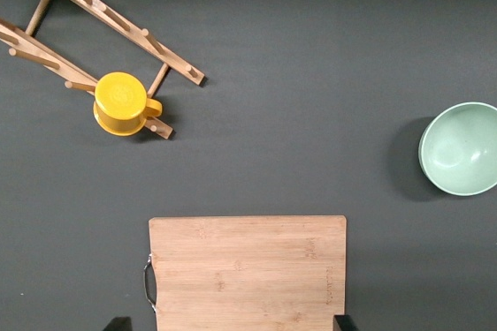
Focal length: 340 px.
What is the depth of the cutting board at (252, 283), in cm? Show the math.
Actual size ≈ 32.5 cm
Endpoints: (156, 283), (345, 283)
Apparent size = 345 - 156 = 189 px
Depth = focal length × actual size / apparent size = 340 × 32.5 / 189 = 58.5 cm
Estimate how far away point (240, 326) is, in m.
0.601
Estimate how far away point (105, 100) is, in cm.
45.0
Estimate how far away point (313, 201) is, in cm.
57.1
